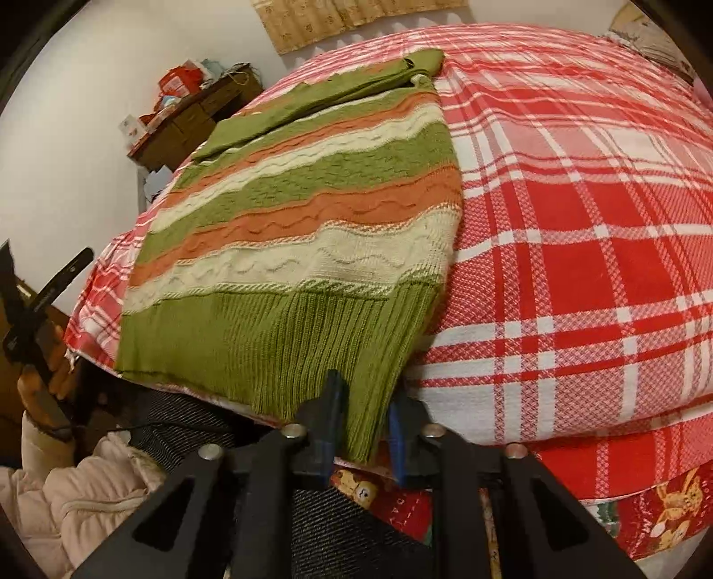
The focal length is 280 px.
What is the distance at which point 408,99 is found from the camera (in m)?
0.20

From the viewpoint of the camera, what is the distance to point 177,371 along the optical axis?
17.1 centimetres

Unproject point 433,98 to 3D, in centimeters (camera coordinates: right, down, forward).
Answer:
(7.1, -19.7, 19.6)

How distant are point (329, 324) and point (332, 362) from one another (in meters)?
0.02

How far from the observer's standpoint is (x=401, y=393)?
102mm

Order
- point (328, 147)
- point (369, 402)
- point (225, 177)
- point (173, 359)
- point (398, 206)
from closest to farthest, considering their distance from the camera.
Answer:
1. point (369, 402)
2. point (398, 206)
3. point (173, 359)
4. point (328, 147)
5. point (225, 177)

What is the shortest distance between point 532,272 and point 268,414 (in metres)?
0.14

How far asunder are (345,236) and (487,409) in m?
0.11

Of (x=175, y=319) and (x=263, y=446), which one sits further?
(x=175, y=319)

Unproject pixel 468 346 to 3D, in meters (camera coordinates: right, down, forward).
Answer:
(0.044, 0.016, 0.105)

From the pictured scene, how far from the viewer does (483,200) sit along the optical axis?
0.13m

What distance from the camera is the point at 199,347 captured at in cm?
16.3

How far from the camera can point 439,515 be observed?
0.157ft

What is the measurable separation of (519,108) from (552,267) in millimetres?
169

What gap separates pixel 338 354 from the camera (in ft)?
0.39

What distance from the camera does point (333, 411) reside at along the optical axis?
0.297 feet

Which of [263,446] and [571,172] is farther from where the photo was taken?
[571,172]
